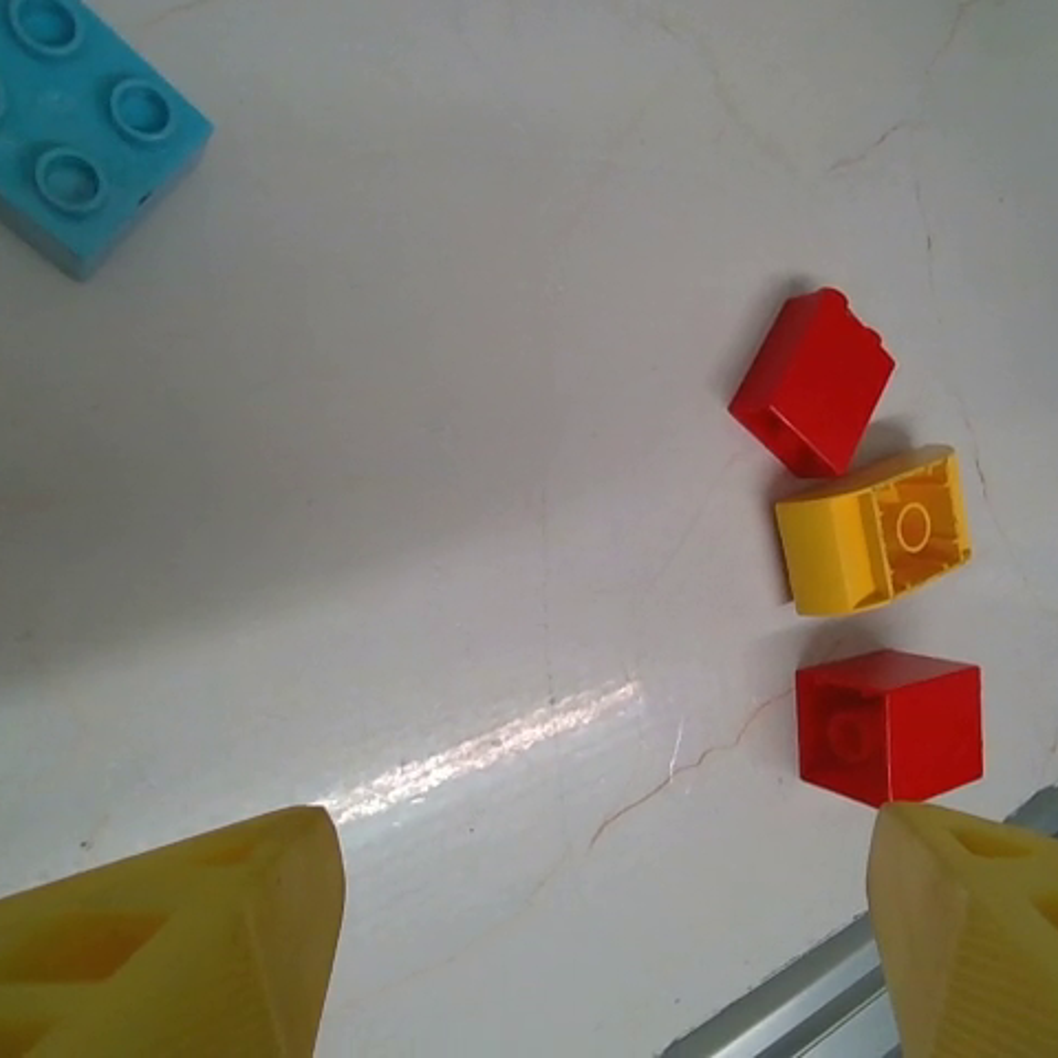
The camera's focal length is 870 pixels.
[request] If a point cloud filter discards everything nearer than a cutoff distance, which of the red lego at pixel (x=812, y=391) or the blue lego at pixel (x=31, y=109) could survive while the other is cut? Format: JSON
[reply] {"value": "the red lego"}
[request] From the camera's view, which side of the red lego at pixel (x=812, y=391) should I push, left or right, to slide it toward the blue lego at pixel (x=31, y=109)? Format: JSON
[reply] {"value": "right"}
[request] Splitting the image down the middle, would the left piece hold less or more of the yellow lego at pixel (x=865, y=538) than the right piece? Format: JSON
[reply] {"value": "less"}
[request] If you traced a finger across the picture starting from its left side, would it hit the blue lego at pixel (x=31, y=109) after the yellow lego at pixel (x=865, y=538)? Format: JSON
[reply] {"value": "no"}
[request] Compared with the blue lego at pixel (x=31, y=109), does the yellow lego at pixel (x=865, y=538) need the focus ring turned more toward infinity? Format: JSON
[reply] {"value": "yes"}
